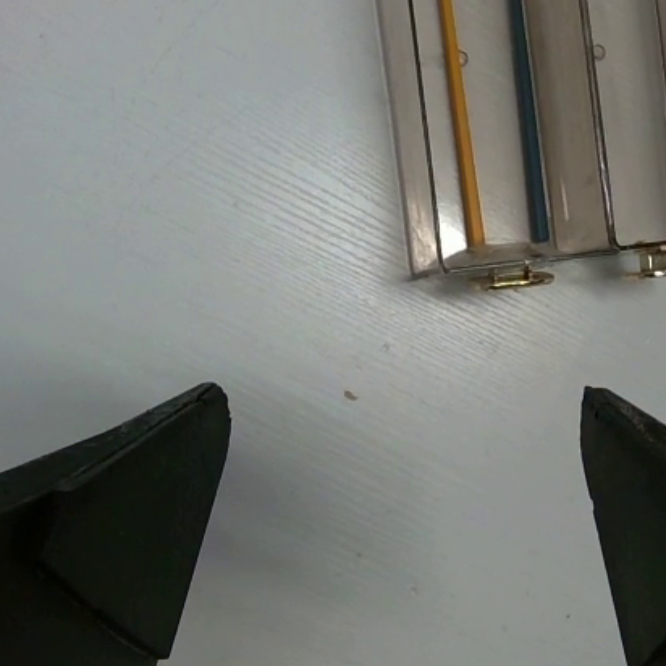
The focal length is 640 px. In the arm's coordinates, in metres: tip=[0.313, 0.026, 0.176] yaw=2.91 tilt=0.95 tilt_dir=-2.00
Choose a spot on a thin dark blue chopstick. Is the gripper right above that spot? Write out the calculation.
Thin dark blue chopstick: pixel (518, 12)
Going straight down, the gripper lands at: (325, 375)
Error right in the picture ≈ 0.098 m
Error up in the picture ≈ 0.192 m
Picture right, in the arm's axes = (cos(yaw), sin(yaw)) = (cos(2.91), sin(2.91)) = (-0.973, 0.230)
Picture up, in the arm's axes = (-sin(yaw), cos(yaw)) = (-0.230, -0.973)
Move = error right × picture right + error up × picture up = 0.098 × (-0.973, 0.230) + 0.192 × (-0.230, -0.973) = (-0.140, -0.164) m
New position = tip + move = (0.313, 0.026) + (-0.140, -0.164) = (0.173, -0.138) m
Length of the move = √((-0.140)² + (-0.164)²) = 0.216 m
Lined up (within 0.02 m)? 0.216 ≥ 0.02, so no
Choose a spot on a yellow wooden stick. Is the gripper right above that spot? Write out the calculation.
Yellow wooden stick: pixel (456, 80)
Going straight down, the gripper lands at: (325, 375)
Error right in the picture ≈ 0.064 m
Error up in the picture ≈ 0.151 m
Picture right, in the arm's axes = (cos(yaw), sin(yaw)) = (cos(2.91), sin(2.91)) = (-0.973, 0.230)
Picture up, in the arm's axes = (-sin(yaw), cos(yaw)) = (-0.230, -0.973)
Move = error right × picture right + error up × picture up = 0.064 × (-0.973, 0.230) + 0.151 × (-0.230, -0.973) = (-0.097, -0.132) m
New position = tip + move = (0.313, 0.026) + (-0.097, -0.132) = (0.216, -0.106) m
Length of the move = √((-0.097)² + (-0.132)²) = 0.164 m
Lined up (within 0.02 m)? 0.164 ≥ 0.02, so no
